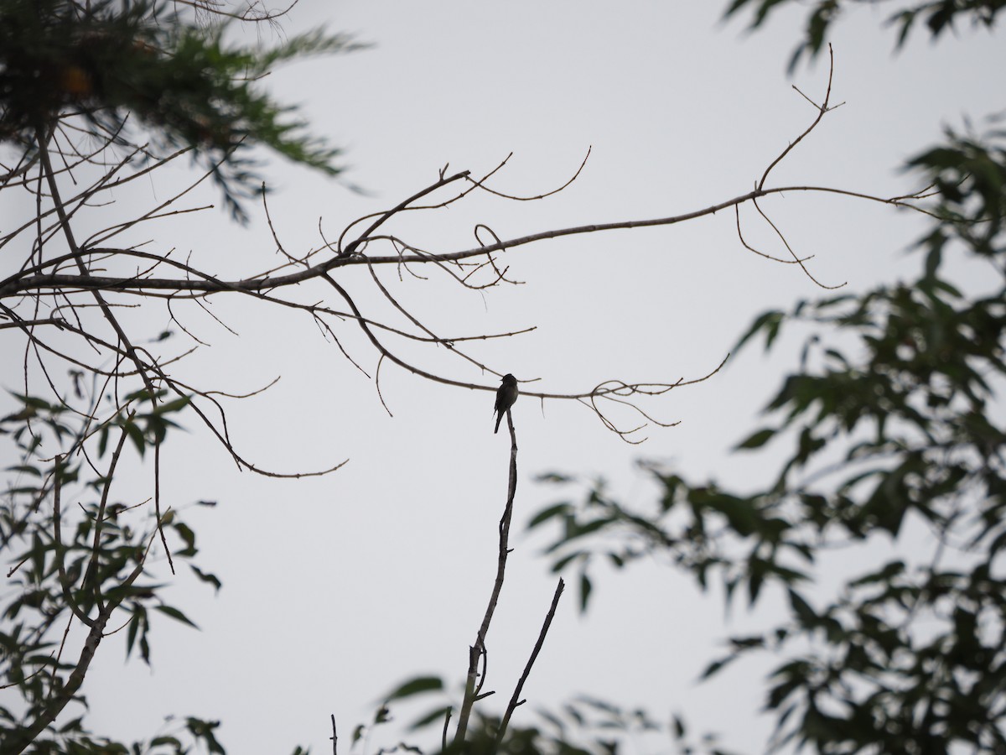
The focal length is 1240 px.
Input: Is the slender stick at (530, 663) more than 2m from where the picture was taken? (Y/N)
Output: Y.
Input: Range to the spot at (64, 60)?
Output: About 287.8cm.
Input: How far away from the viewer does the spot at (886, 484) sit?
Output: About 297.1cm.
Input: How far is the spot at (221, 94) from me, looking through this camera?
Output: About 307.5cm.
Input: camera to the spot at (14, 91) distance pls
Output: About 288.8cm.
